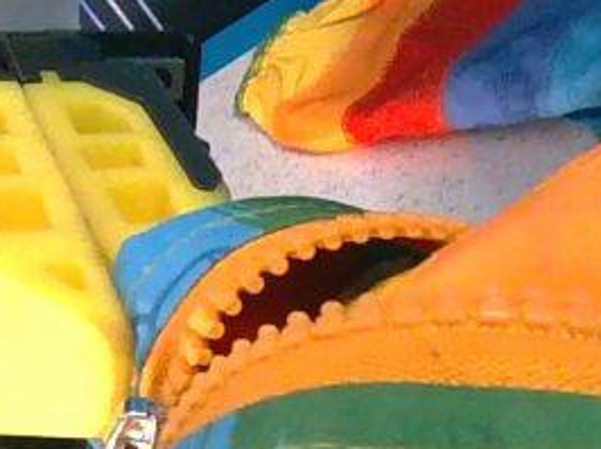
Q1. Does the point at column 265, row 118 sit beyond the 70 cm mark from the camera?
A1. No

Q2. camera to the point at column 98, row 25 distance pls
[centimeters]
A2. About 68.0 cm

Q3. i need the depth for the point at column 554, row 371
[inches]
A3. About 2.9 in

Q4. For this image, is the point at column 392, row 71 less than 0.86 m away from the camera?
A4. Yes

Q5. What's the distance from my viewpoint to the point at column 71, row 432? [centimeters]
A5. About 11.0 cm

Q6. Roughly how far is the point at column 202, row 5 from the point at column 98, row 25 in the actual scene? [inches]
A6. About 3.3 in

